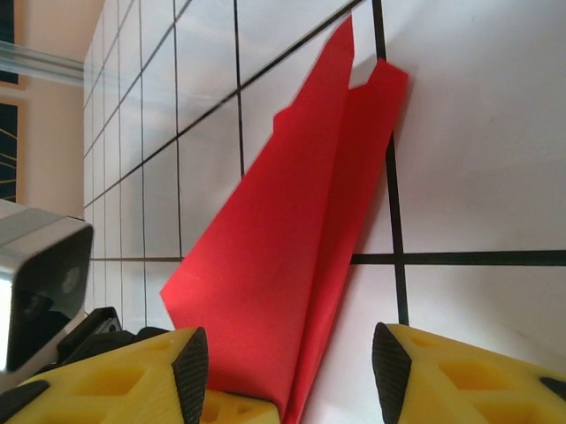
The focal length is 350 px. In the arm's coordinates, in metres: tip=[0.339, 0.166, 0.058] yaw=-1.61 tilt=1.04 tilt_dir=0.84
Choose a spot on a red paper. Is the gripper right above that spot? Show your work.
Red paper: at (260, 280)
Going straight down, the gripper lands at: (395, 322)
Offset right in the picture ~ -0.042 m
Offset up in the picture ~ 0.014 m
Picture right, in the arm's axes = (cos(yaw), sin(yaw)) = (cos(-1.61), sin(-1.61)) = (-0.039, -0.999)
Picture up, in the arm's axes = (-sin(yaw), cos(yaw)) = (0.999, -0.039)
Move = offset right * picture right + offset up * picture up = -0.042 * (-0.039, -0.999) + 0.014 * (0.999, -0.039) = (0.016, 0.041) m
Goal = tip + move = (0.339, 0.166) + (0.016, 0.041) = (0.355, 0.207) m
Length of the move = sqrt(0.016**2 + 0.041**2) = 0.044 m
Lined up (within 0.02 m)? 0.044 >= 0.02, so no
